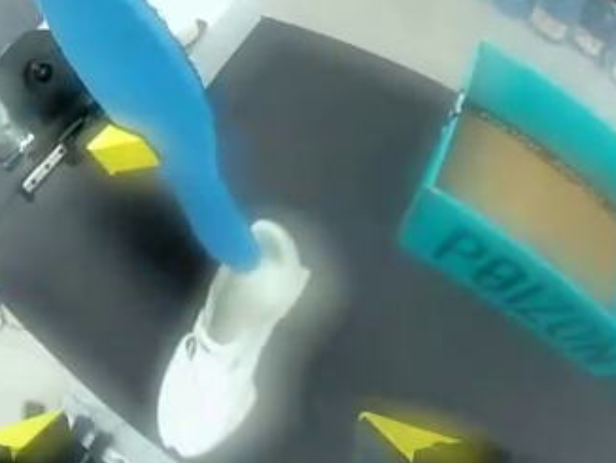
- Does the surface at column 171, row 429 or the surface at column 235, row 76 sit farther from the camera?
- the surface at column 235, row 76
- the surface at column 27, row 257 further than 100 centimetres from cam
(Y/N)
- N
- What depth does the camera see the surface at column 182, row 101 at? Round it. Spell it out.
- fourteen centimetres
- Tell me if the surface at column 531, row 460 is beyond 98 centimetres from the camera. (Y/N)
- N
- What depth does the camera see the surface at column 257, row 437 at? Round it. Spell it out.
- forty-four centimetres
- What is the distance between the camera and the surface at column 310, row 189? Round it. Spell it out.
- fifty-six centimetres
